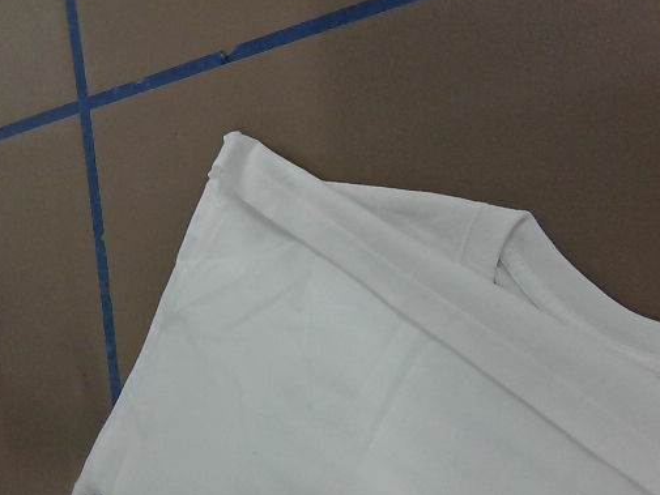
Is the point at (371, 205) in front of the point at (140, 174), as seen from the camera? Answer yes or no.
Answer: yes
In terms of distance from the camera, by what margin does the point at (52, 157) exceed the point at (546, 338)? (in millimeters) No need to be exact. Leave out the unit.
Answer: 148
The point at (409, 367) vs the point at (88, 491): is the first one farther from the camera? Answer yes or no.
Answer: no
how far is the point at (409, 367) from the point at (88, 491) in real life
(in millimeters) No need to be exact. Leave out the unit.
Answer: 259
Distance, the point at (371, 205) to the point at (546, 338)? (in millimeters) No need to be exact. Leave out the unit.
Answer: 124
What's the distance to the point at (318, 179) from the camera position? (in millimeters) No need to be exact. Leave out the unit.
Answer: 378
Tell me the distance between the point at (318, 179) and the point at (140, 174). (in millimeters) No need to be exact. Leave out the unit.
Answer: 142
